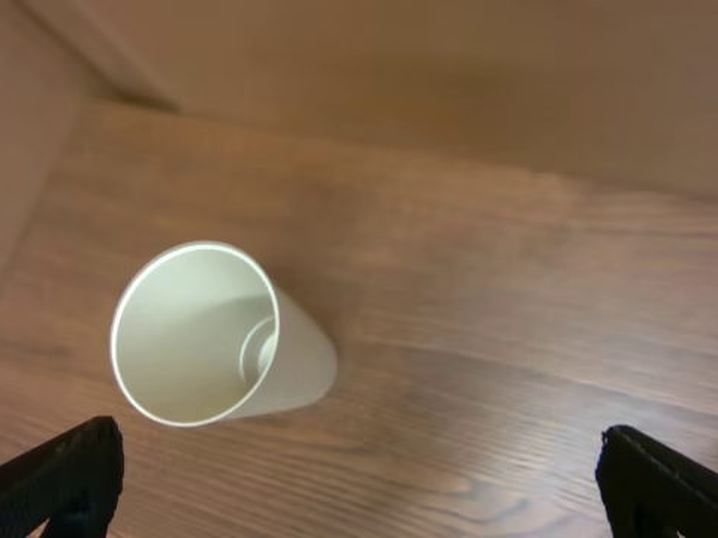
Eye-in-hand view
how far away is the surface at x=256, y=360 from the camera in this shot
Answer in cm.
approximately 39.1 cm
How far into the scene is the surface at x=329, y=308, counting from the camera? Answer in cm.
approximately 40.7 cm
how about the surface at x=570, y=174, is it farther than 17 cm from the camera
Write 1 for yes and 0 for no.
1
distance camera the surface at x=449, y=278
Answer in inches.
approximately 15.5 in
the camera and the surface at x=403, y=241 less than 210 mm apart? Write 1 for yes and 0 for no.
0
